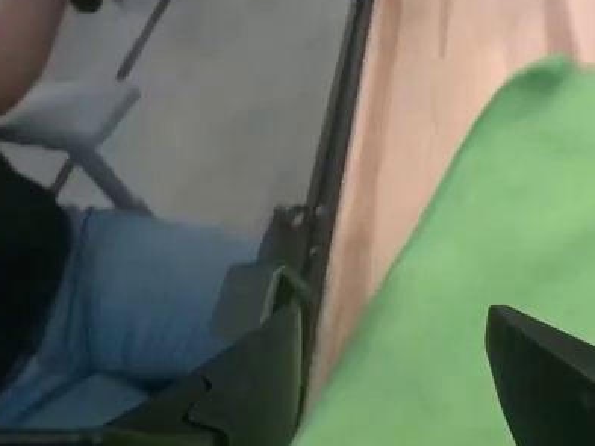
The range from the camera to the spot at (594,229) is 224 mm.
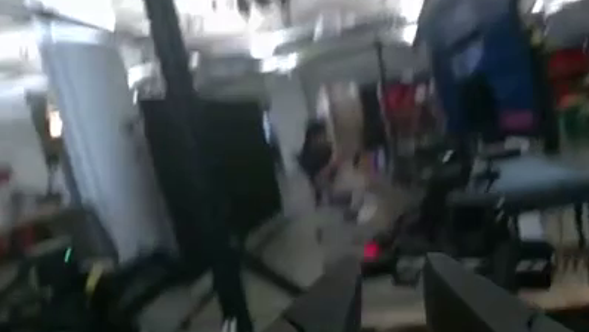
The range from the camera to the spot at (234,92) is 4720 mm.
